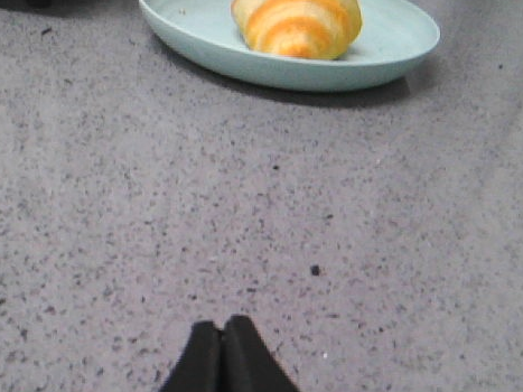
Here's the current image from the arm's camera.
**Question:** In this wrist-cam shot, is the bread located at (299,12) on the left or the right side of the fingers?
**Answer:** right

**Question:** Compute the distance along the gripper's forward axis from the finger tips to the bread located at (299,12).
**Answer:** 9.7 in

